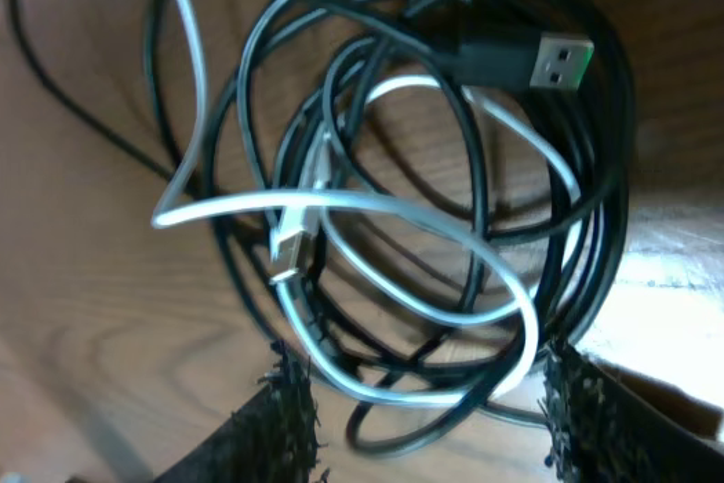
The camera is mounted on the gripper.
Q: How long does the black USB plug measure from end to end (centimetres)? Tell me briefly.
A: I make the black USB plug about 2.9 cm.
Q: Planning a pinch grasp on the black USB plug: how wide is it (centimetres)? Tell me briefly.
A: 1.3 cm wide.
Q: What's the range from the camera to the black USB plug (centimetres)? Tell me briefly.
A: 10.2 cm from the camera.
